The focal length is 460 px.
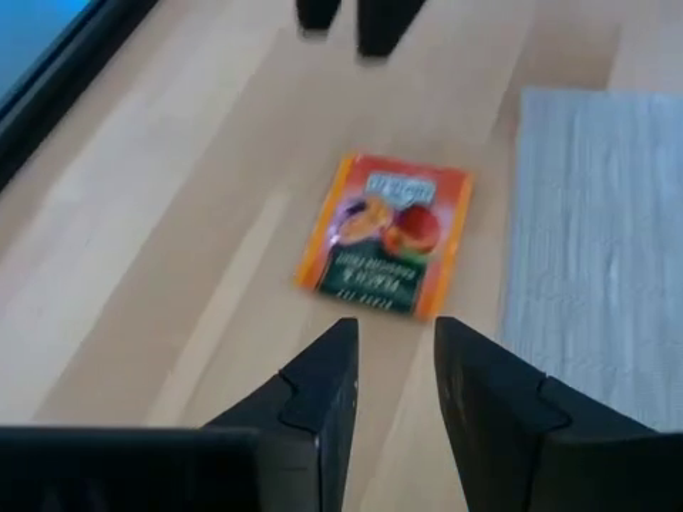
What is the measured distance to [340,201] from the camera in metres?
0.22

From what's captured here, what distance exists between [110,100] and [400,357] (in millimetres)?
234

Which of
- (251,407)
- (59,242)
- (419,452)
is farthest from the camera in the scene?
(59,242)

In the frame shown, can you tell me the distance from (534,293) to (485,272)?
21mm

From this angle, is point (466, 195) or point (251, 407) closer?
point (251, 407)

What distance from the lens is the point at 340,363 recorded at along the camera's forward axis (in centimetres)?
7.9

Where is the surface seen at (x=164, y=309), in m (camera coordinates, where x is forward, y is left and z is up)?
(0.213, 0.081, -0.024)

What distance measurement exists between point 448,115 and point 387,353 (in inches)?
5.03

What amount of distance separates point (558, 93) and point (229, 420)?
0.770 feet

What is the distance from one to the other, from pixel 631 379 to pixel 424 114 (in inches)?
6.08

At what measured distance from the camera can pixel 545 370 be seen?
6.79 inches

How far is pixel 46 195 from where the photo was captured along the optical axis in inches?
10.12

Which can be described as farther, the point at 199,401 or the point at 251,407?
the point at 199,401

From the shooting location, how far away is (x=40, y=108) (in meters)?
0.27

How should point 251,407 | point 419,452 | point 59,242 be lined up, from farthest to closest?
point 59,242
point 419,452
point 251,407

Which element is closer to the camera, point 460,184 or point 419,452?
point 419,452

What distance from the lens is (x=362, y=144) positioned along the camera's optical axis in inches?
9.36

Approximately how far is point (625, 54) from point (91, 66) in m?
0.31

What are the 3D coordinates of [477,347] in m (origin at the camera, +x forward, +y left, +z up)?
(0.086, -0.026, -0.017)

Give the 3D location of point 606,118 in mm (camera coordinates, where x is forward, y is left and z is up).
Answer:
(219, -129, 67)

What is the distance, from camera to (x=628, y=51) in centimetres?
23.5

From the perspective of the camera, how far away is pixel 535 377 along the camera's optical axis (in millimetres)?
72

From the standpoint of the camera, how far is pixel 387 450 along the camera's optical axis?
0.17m
